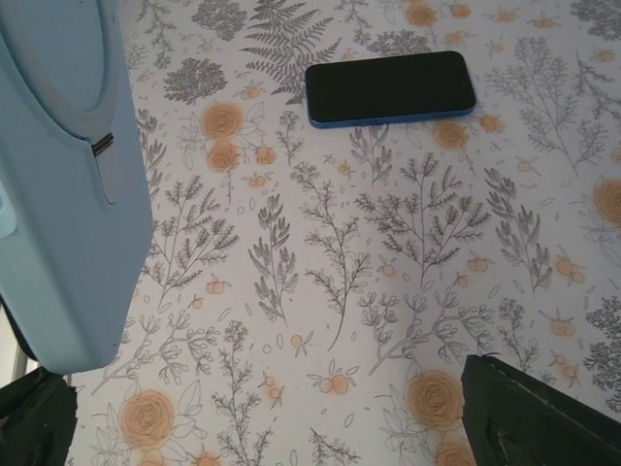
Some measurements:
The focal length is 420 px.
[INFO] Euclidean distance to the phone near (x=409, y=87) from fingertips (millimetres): 352
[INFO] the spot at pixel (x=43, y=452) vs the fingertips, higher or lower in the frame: lower
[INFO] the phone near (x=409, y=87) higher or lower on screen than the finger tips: higher
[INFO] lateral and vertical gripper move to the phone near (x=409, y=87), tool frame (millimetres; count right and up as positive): [123, 32]
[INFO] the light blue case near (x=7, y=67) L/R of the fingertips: left
